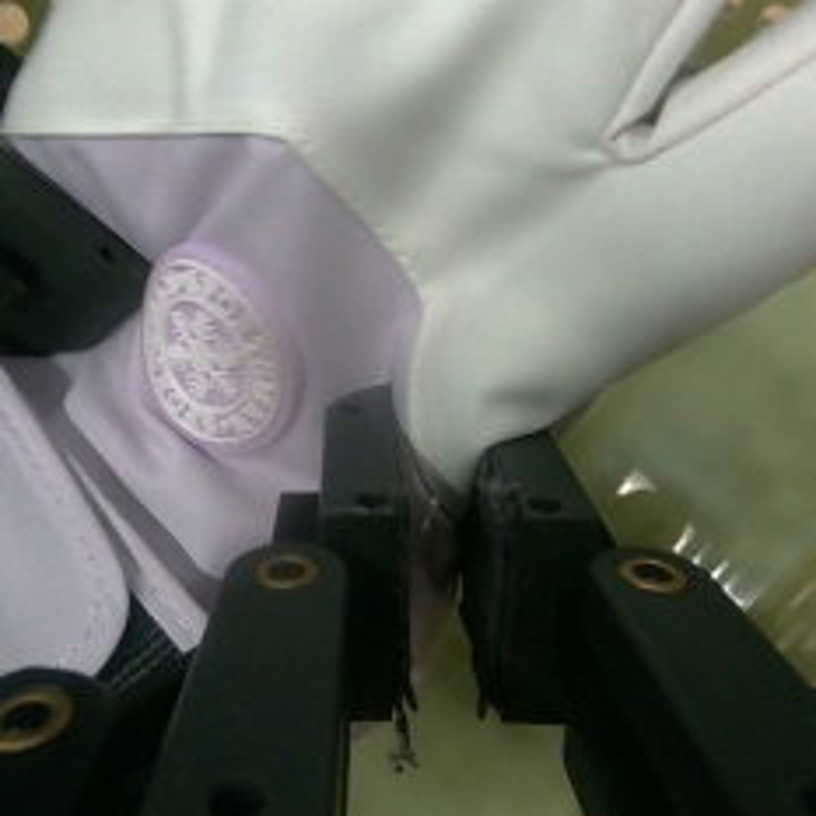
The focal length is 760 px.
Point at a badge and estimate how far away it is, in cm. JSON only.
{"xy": [211, 344], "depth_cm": 9.9}
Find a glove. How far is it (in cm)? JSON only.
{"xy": [485, 194], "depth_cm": 8.7}
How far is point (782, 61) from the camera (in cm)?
7.2
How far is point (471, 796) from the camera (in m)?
0.147
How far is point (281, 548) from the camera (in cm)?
7.5
